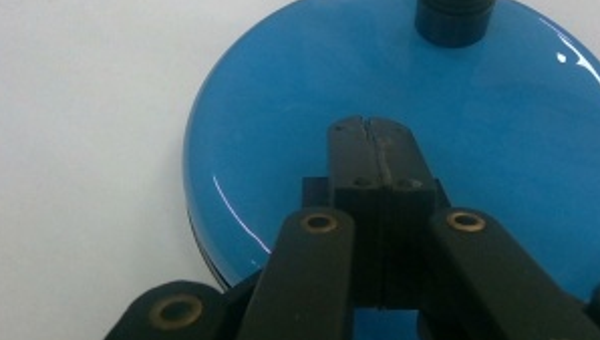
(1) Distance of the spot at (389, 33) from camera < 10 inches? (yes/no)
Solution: Yes.
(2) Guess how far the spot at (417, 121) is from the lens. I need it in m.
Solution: 0.123 meters.
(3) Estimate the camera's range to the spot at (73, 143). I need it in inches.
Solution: 6.4 inches.
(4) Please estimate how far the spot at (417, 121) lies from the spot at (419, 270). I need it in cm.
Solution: 5.6 centimeters.
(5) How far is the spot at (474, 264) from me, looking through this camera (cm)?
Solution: 6.2 centimeters.
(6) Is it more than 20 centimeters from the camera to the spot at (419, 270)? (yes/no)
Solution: No.
